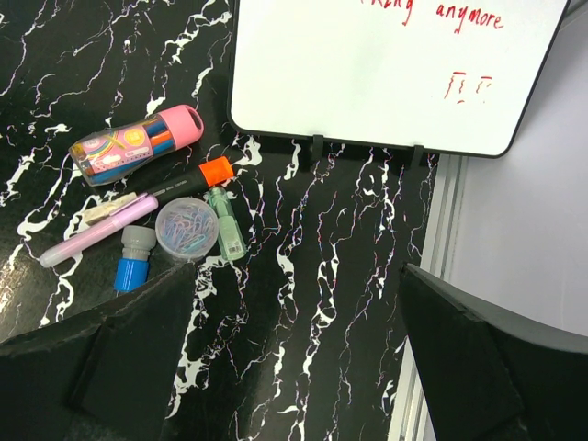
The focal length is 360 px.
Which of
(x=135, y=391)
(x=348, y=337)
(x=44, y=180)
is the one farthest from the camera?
(x=348, y=337)

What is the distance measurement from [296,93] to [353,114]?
78 mm

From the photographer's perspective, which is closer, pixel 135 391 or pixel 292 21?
pixel 135 391

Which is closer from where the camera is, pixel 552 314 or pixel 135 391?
pixel 135 391

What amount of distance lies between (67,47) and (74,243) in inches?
9.02

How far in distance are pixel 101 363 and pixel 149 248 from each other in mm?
300

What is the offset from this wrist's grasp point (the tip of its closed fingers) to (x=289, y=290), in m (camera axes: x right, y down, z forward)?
(-0.007, 0.058, 0.269)

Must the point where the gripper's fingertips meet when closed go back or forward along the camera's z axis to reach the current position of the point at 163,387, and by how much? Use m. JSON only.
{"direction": "back", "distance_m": 0.034}

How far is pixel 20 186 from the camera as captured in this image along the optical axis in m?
0.357

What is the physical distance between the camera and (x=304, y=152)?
1.523ft

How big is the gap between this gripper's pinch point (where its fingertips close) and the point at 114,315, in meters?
0.074

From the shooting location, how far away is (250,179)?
434 mm

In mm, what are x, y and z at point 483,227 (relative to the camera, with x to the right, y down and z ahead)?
(273, 4, 525)

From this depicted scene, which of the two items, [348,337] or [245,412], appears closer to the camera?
[245,412]

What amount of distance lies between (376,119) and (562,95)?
25.6 centimetres

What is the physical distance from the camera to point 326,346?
0.417m

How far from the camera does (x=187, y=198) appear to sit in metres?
0.352

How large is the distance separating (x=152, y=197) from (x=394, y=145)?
1.012ft

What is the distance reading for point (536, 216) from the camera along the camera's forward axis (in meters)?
0.446

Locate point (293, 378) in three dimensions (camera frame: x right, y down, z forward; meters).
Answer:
(-0.005, 0.172, 0.398)

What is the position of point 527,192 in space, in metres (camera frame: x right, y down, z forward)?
(0.305, -0.042, 0.472)

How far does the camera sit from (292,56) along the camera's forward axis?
0.395 m

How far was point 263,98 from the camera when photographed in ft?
1.334

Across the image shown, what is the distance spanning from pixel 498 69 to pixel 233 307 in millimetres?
452

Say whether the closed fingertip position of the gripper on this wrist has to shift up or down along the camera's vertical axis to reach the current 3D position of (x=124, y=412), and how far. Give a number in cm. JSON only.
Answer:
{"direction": "down", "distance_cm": 2.9}

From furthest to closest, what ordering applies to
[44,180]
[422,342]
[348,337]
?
[348,337] > [44,180] > [422,342]

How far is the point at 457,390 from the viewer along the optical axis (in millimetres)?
94
